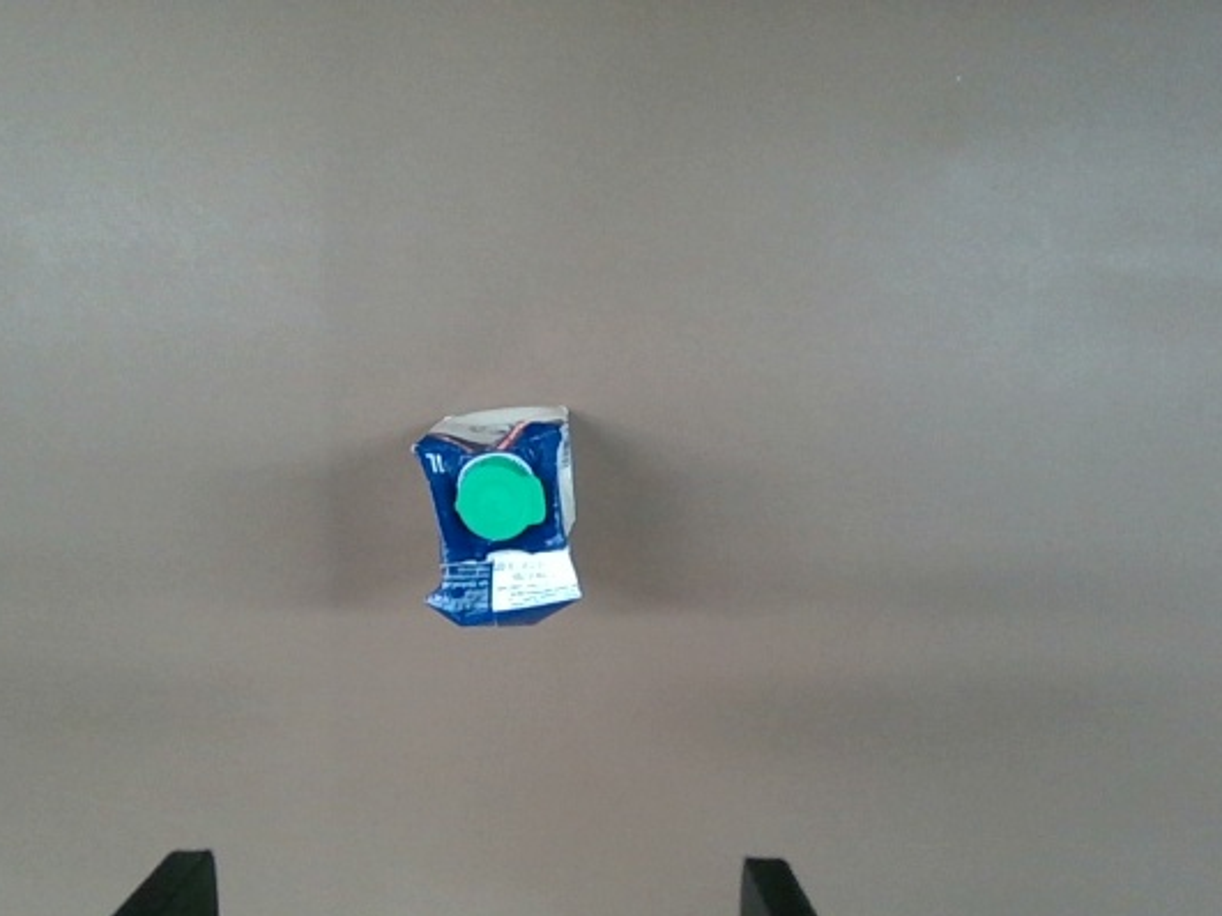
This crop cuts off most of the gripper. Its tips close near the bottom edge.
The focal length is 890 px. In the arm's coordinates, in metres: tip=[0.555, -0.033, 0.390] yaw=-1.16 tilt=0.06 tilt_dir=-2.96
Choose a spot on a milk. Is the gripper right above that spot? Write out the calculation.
Milk: pixel (500, 518)
Where the gripper would land: (521, 620)
Error right in the image ≈ -0.007 m
Error up in the image ≈ 0.041 m
Image right, in the arm's axes = (cos(yaw), sin(yaw)) = (cos(-1.16), sin(-1.16)) = (0.399, -0.917)
Image up, in the arm's axes = (-sin(yaw), cos(yaw)) = (0.917, 0.399)
Move = error right * image right + error up * image up = -0.007 * (0.399, -0.917) + 0.041 * (0.917, 0.399) = (0.035, 0.023) m
Goal = tip + move = (0.555, -0.033) + (0.035, 0.023) = (0.590, -0.010) m
Length of the move = sqrt(0.035^2 + 0.023^2) = 0.042 m
Lined up (within 0.02 m)? 0.042 >= 0.02, so no
